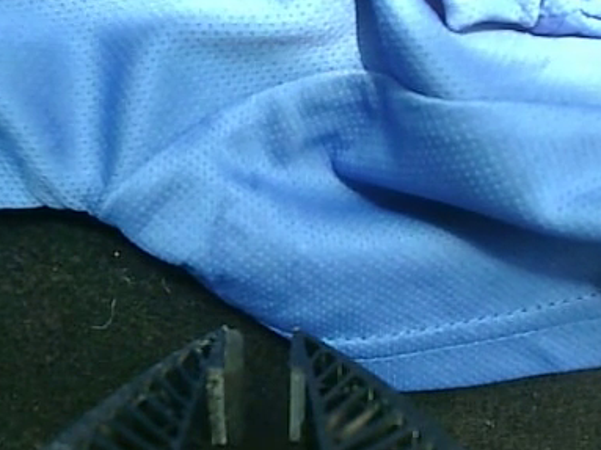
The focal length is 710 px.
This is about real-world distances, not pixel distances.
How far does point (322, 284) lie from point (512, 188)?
0.135 feet

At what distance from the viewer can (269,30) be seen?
0.469 ft

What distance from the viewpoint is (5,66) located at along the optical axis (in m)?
0.145

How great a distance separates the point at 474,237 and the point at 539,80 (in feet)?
0.114

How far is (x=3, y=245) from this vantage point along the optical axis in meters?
0.156

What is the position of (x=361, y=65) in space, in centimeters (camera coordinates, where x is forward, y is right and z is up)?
(14.1, 1.2, 3.1)

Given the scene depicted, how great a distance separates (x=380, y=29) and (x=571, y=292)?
74 mm

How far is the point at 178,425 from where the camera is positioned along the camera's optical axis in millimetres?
107

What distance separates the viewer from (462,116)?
0.128 m

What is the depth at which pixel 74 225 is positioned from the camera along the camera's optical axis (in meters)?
0.156

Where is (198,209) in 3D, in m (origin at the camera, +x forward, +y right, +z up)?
(0.148, -0.021, 0.003)

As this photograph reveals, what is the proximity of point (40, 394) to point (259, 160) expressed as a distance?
75 mm

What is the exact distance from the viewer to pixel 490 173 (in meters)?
0.130

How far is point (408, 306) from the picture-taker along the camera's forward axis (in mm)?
149

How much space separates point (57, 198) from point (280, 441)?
7.5 centimetres

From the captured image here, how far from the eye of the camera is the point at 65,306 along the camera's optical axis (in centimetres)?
15.9

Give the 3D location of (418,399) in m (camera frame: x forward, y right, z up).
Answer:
(0.166, 0.027, -0.040)

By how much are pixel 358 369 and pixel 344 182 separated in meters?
0.046

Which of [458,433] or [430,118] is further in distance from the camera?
[458,433]
